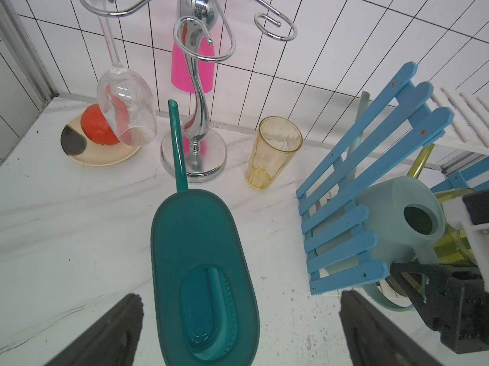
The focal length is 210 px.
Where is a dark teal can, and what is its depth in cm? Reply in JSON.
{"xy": [200, 253], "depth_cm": 19.8}
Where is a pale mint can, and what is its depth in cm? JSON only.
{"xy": [391, 215], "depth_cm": 26.6}
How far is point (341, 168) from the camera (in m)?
0.335
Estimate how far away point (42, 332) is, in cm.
27.5
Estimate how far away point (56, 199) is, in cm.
36.4
